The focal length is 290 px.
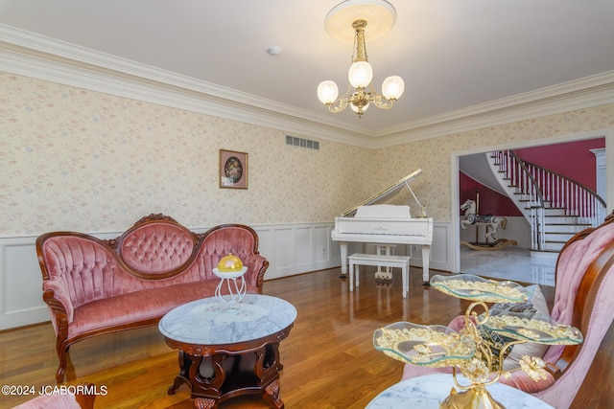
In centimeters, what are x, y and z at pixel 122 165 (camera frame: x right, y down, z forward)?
(-229, -49, 355)

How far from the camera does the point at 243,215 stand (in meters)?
4.59

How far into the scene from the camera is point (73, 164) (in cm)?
324

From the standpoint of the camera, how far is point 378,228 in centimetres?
450

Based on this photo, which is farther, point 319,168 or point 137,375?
point 319,168

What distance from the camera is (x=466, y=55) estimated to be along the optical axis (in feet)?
10.4

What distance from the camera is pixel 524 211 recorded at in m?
7.41

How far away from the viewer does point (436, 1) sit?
2.36 metres

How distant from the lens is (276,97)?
4.41 meters

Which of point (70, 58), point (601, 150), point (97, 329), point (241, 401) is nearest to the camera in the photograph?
point (241, 401)

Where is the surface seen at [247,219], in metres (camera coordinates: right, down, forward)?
(-0.97, 0.25, 4.63)

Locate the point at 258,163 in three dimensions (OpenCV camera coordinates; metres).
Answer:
(-0.81, -0.69, 4.79)

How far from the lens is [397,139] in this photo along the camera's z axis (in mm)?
6160

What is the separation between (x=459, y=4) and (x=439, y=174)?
354 centimetres

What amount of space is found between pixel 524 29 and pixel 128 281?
4.57 m

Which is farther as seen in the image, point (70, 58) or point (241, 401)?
point (70, 58)

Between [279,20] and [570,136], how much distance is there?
172 inches

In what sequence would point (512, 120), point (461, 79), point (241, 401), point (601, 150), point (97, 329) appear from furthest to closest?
point (601, 150)
point (512, 120)
point (461, 79)
point (97, 329)
point (241, 401)

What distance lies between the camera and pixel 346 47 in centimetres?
303

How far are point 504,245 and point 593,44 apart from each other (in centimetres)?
673

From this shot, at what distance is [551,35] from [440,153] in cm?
277

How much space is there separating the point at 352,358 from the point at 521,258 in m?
6.48
